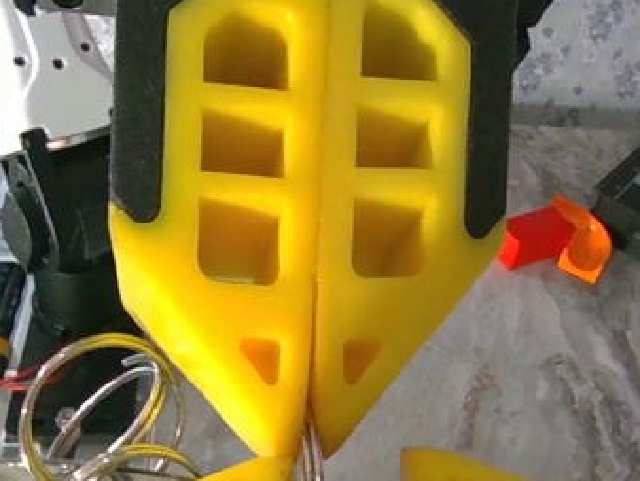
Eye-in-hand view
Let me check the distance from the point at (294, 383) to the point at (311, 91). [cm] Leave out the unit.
3.6
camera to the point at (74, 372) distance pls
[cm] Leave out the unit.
45.3
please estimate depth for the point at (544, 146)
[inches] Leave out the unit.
28.3
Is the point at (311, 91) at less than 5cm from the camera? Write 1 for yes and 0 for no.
0
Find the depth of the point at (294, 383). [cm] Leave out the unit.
9.2
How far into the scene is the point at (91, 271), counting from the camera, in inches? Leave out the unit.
16.7
